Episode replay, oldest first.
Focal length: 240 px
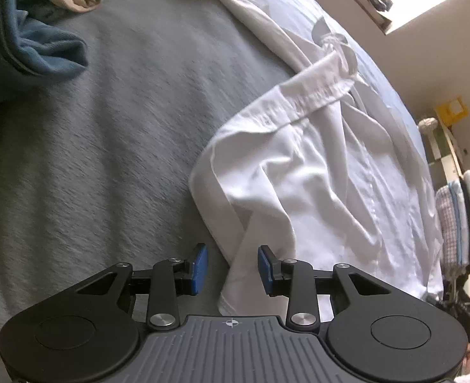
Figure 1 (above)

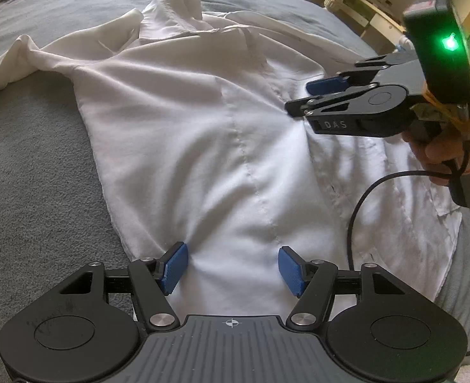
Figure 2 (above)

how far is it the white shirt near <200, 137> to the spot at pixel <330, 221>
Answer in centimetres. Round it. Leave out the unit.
13
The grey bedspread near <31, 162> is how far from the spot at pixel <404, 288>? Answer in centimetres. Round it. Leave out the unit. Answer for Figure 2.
24
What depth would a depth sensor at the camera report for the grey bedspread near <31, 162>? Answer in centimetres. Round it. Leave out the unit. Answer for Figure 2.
13
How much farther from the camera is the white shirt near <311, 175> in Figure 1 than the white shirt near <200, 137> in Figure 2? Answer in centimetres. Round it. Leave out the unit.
6
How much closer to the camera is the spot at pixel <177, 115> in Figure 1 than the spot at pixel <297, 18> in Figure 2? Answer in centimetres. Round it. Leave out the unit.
32
